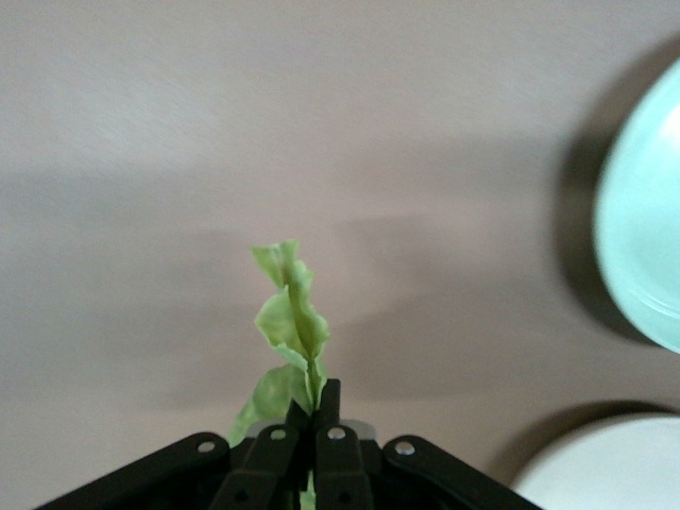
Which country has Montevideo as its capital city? Montevideo is the capital city of Uruguay.
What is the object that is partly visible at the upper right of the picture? It is a round, pale turquoise dish, such as a plate or a bowl.
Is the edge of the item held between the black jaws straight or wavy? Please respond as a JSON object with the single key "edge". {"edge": "wavy"}
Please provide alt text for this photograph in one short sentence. A black gripper holds a leafy green piece above a plain surface, with two round objects partly visible at the right.
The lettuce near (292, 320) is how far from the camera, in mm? 142
